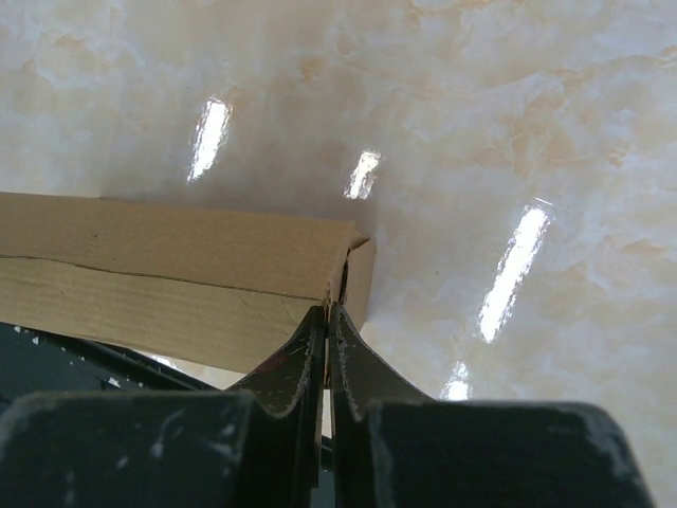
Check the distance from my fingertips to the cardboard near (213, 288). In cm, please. The cardboard near (213, 288) is 4.5 cm away.
